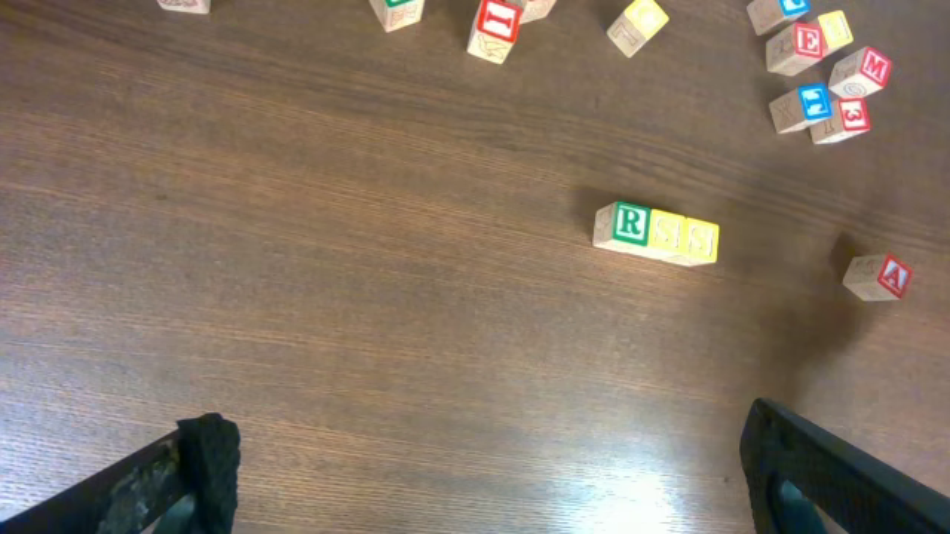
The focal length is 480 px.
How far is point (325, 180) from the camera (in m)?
0.341
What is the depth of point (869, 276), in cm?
42.0
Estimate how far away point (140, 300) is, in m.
0.306
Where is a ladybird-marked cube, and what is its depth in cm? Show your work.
Pixel: (879, 275)
Opposite edges: (878, 255), (878, 300)
Size in the image = 300 − 255 = 45 px
Real size ≈ 4.0 cm
Depth = focal length × real size ÷ size in the image = 480 × 4.0 ÷ 45 = 42.7 cm
